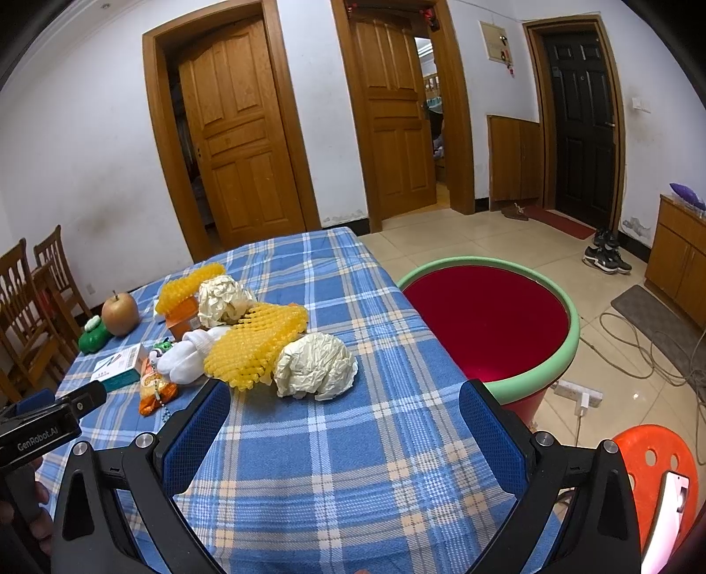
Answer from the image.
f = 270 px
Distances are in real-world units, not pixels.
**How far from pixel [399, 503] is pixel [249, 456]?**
0.106m

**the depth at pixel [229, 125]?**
1.616m

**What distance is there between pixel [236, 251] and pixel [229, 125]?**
1.811m

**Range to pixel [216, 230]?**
2.242m

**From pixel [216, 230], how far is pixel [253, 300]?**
2.351m

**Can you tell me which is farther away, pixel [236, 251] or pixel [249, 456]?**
pixel [236, 251]

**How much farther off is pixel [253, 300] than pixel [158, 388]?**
0.068m

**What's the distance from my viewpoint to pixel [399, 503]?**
0.125m

